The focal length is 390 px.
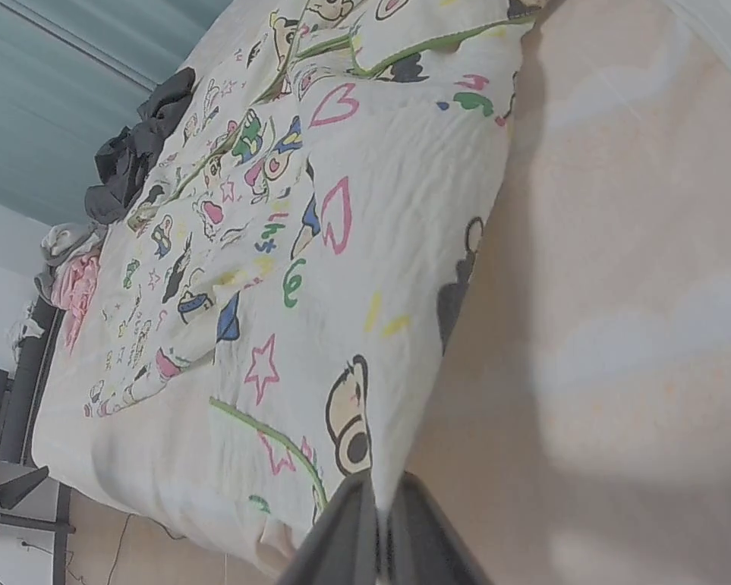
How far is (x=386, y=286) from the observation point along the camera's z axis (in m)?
0.09

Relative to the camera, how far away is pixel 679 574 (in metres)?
0.07

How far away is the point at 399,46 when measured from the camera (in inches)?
5.75

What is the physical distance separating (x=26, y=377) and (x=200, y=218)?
2660mm

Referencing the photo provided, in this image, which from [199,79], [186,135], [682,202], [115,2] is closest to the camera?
[682,202]

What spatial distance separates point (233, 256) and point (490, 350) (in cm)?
14.4

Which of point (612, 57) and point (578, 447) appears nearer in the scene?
point (578, 447)

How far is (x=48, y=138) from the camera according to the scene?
170.9 centimetres

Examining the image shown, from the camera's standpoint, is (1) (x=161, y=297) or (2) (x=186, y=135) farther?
(2) (x=186, y=135)

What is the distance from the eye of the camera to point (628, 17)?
104 millimetres

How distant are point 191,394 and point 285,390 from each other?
121 mm

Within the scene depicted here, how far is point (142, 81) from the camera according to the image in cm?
155.3

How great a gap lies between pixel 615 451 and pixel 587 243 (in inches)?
2.19

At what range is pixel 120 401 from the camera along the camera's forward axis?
1.122 ft

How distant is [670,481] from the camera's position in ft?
0.23

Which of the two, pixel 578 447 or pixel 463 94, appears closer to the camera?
pixel 578 447

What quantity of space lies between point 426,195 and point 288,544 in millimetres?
160

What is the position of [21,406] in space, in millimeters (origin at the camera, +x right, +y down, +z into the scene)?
(-2077, 711, 1874)

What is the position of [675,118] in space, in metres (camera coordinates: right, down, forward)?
(0.090, -0.049, 0.088)

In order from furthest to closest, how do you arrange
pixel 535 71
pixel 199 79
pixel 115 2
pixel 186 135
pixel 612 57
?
pixel 115 2
pixel 199 79
pixel 186 135
pixel 535 71
pixel 612 57

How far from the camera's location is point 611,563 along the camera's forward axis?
76mm

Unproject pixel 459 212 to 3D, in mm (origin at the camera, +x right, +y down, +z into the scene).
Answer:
(24, -20, 96)

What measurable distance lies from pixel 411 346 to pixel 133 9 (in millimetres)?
1932
